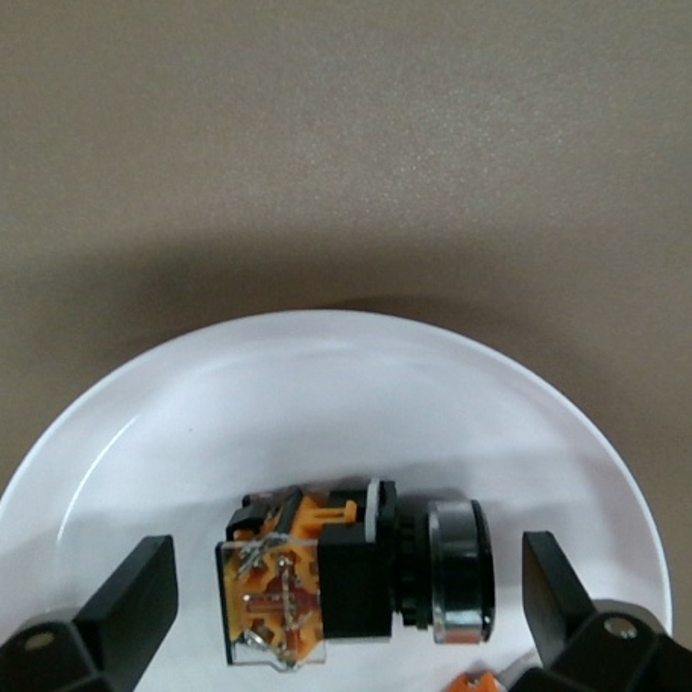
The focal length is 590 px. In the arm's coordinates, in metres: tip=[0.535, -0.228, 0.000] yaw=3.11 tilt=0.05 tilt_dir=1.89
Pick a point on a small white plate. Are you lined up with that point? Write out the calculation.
Small white plate: at (278, 399)
Spot straight below the gripper: (348, 543)
Offset right in the image ≈ -0.017 m
Offset up in the image ≈ 0.042 m
Image right, in the arm's axes = (cos(yaw), sin(yaw)) = (cos(3.11), sin(3.11)) = (-1.000, 0.032)
Image up, in the arm's axes = (-sin(yaw), cos(yaw)) = (-0.032, -1.000)
Move = offset right · image right + offset up · image up = -0.017 · (-1.000, 0.032) + 0.042 · (-0.032, -1.000) = (0.016, -0.043) m
Goal = tip + move = (0.535, -0.228) + (0.016, -0.043) = (0.551, -0.271) m
Length of the move = √(0.016² + (-0.043)²) = 0.046 m
Lined up (within 0.02 m)? 0.046 ≥ 0.02, so no
